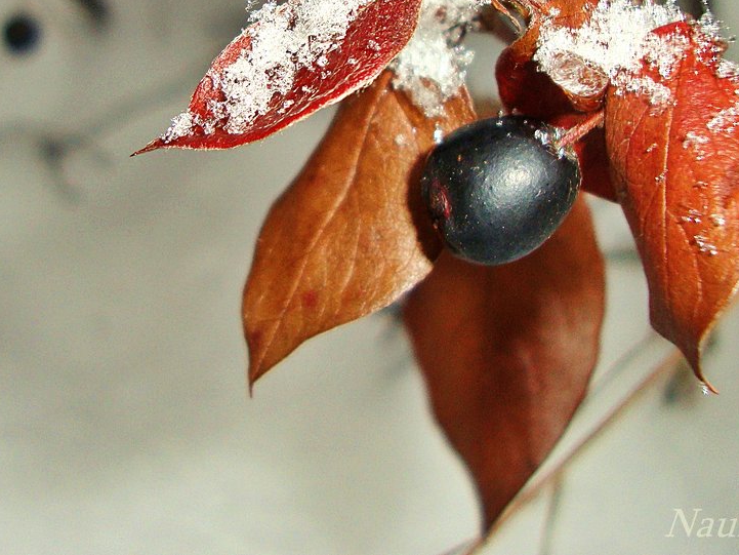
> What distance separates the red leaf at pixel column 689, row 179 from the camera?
7.2 cm.
